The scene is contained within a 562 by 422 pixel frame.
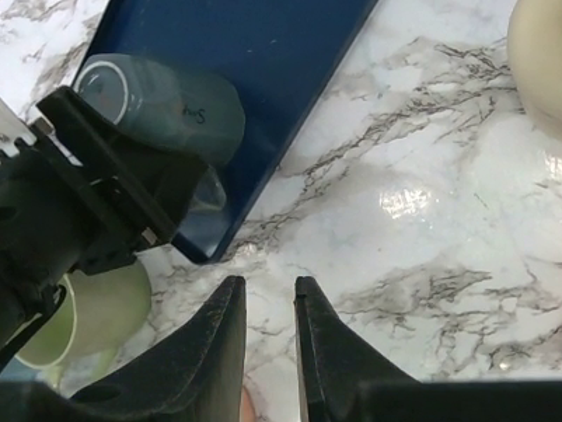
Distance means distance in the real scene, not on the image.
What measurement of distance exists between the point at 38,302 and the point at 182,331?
19.6 cm

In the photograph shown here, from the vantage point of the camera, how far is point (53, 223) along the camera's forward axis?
10.95 inches

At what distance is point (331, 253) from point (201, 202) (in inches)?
3.99

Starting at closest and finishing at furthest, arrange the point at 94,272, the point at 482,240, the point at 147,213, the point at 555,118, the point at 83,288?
1. the point at 555,118
2. the point at 147,213
3. the point at 94,272
4. the point at 482,240
5. the point at 83,288

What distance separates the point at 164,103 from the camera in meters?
0.347

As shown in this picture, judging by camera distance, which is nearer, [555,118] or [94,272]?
[555,118]

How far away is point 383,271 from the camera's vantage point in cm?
38.2

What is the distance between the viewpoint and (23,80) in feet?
1.801

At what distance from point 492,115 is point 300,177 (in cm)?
14.1

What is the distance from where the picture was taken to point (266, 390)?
1.390ft

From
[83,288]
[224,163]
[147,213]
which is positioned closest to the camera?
[147,213]

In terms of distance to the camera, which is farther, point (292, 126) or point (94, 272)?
point (292, 126)

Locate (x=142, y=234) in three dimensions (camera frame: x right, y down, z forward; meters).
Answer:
(-0.077, 0.013, 0.305)

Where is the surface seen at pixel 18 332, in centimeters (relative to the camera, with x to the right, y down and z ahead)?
(-13.4, 6.3, 28.3)

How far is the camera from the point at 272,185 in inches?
16.64

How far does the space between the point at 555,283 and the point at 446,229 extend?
74 millimetres

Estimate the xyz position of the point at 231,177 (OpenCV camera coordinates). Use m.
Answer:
(-0.039, -0.026, 0.435)

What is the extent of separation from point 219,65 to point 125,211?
18.7 centimetres

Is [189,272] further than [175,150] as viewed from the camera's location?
Yes

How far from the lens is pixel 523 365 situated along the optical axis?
0.341 meters

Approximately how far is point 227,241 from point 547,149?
9.36 inches

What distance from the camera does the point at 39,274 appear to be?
268mm

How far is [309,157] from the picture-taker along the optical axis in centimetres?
40.8
